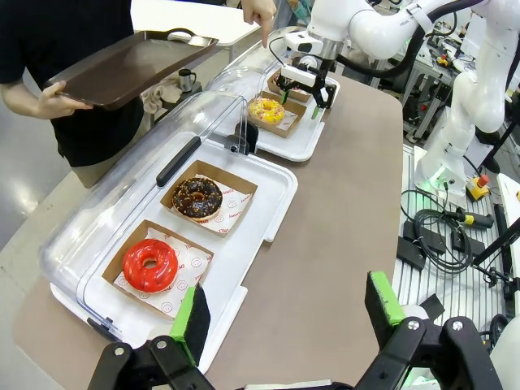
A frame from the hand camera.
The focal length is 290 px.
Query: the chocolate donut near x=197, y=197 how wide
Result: 0.087 m.
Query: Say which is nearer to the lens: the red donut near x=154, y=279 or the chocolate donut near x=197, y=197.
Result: The red donut.
